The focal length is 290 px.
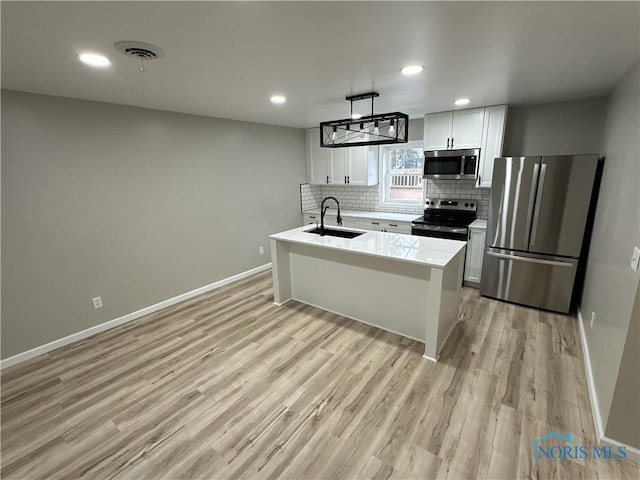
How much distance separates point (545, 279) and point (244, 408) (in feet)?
11.1

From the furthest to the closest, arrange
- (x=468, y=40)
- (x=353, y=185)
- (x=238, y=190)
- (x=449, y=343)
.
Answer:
(x=353, y=185), (x=238, y=190), (x=449, y=343), (x=468, y=40)

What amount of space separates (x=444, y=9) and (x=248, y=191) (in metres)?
3.57

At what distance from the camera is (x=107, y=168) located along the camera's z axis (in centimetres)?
300

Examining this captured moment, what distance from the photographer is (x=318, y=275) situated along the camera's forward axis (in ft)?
11.3

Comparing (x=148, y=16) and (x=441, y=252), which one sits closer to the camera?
(x=148, y=16)

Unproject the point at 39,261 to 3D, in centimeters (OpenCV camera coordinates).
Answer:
(-257, 20, 268)

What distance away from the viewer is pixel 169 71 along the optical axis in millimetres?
2115

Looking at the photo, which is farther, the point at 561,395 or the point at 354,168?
the point at 354,168

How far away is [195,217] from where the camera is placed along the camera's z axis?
386 cm

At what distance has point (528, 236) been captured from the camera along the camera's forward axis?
3.31 meters

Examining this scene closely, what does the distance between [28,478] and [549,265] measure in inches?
182

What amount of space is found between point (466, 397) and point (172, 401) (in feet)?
7.13

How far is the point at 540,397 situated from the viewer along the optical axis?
2.13 meters

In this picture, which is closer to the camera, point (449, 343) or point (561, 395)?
point (561, 395)

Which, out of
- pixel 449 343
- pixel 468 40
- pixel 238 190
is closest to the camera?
pixel 468 40

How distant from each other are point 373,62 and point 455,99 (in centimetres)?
168

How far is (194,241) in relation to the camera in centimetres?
390

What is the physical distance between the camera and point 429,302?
2500mm

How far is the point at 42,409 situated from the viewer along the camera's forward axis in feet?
7.08

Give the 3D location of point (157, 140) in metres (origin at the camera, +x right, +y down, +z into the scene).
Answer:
(-1.86, -1.14, 3.36)

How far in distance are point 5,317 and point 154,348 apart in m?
1.23

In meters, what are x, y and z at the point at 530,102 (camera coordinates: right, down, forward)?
(2.45, -1.60, 3.41)
